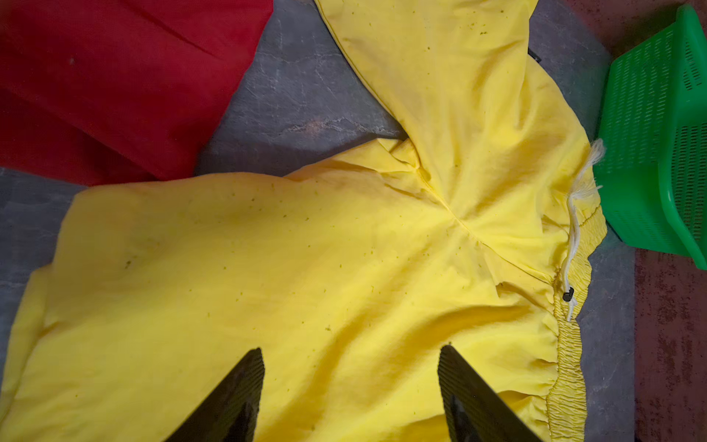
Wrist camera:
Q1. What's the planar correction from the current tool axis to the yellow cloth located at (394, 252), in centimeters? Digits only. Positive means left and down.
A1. [-4.2, 3.8]

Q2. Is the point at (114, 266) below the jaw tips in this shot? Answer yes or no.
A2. no

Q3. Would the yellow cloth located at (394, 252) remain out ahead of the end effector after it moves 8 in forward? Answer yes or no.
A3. no

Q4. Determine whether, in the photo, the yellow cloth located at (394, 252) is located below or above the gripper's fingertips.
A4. above

